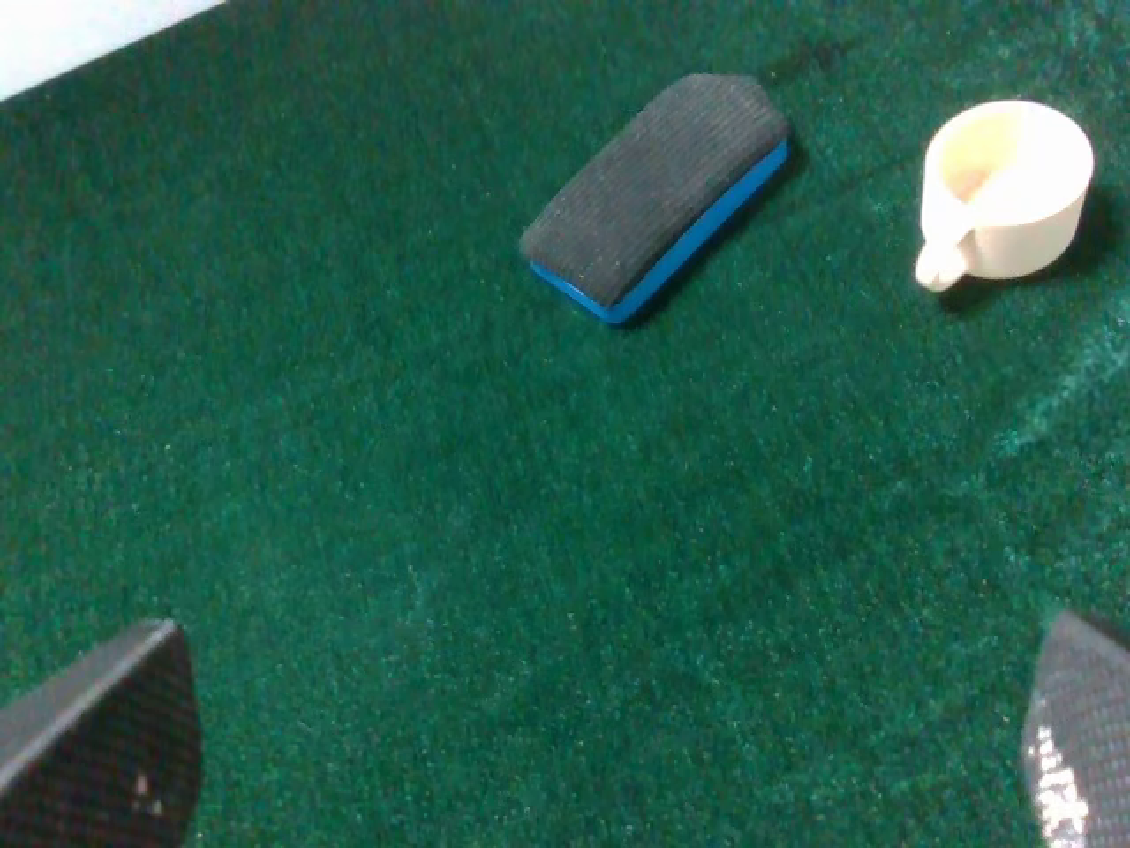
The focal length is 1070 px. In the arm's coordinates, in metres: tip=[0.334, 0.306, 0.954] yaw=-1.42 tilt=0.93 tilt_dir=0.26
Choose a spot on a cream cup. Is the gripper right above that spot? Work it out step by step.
Cream cup: at (1001, 188)
Where the gripper would land: below the image
Error right in the image ≈ 0.127 m
Error up in the image ≈ 0.234 m
Image right, in the arm's axes = (cos(yaw), sin(yaw)) = (cos(-1.42), sin(-1.42)) = (0.150, -0.989)
Image up, in the arm's axes = (-sin(yaw), cos(yaw)) = (0.989, 0.150)
Move = error right × image right + error up × image up = 0.127 × (0.150, -0.989) + 0.234 × (0.989, 0.150) = (0.250, -0.091) m
Target = tip + move = (0.334, 0.306) + (0.250, -0.091) = (0.584, 0.215) m
Length of the move = √(0.250² + (-0.091)²) = 0.266 m
Lined up (within 0.02 m)? 0.266 ≥ 0.02, so no
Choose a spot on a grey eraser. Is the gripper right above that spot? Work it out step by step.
Grey eraser: at (657, 196)
Where the gripper would land: below the image
Error right in the image ≈ 0.003 m
Error up in the image ≈ 0.243 m
Image right, in the arm's axes = (cos(yaw), sin(yaw)) = (cos(-1.42), sin(-1.42)) = (0.150, -0.989)
Image up, in the arm's axes = (-sin(yaw), cos(yaw)) = (0.989, 0.150)
Move = error right × image right + error up × image up = 0.003 × (0.150, -0.989) + 0.243 × (0.989, 0.150) = (0.241, 0.033) m
Target = tip + move = (0.334, 0.306) + (0.241, 0.033) = (0.575, 0.339) m
Length of the move = √(0.241² + 0.033²) = 0.243 m
Lined up (within 0.02 m)? 0.243 ≥ 0.02, so no
